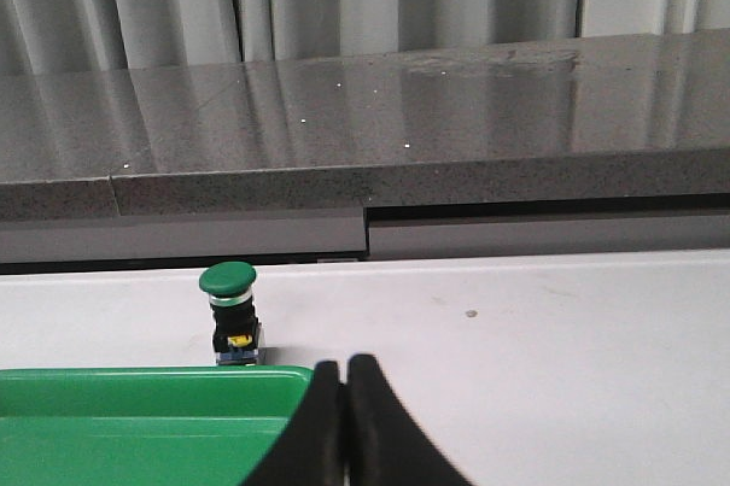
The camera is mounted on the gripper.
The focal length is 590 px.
Q1. Compared with the jaws, is the green-capped button on the left or the right?
A1. Left

Q2. I need the approach-axis distance from the fingertips to the green-capped button.
A2. 25.2 cm

